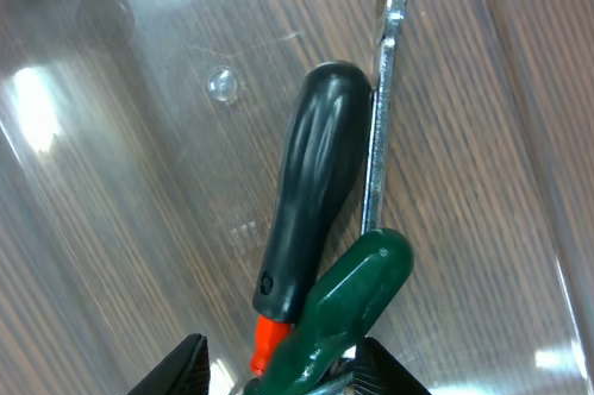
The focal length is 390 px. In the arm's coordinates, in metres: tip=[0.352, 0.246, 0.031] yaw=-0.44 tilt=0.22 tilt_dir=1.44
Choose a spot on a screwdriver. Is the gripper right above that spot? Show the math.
Screwdriver: at (329, 130)
Going straight down, the gripper lands at: (286, 315)
Offset right in the image ≈ 0.010 m
Offset up in the image ≈ 0.053 m
Image right, in the arm's axes = (cos(yaw), sin(yaw)) = (cos(-0.44), sin(-0.44)) = (0.905, -0.426)
Image up, in the arm's axes = (-sin(yaw), cos(yaw)) = (0.426, 0.905)
Move = offset right × image right + offset up × image up = 0.010 × (0.905, -0.426) + 0.053 × (0.426, 0.905) = (0.032, 0.044) m
Goal = tip + move = (0.352, 0.246) + (0.032, 0.044) = (0.384, 0.290) m
Length of the move = √(0.032² + 0.044²) = 0.054 m
Lined up (within 0.02 m)? 0.054 ≥ 0.02, so no
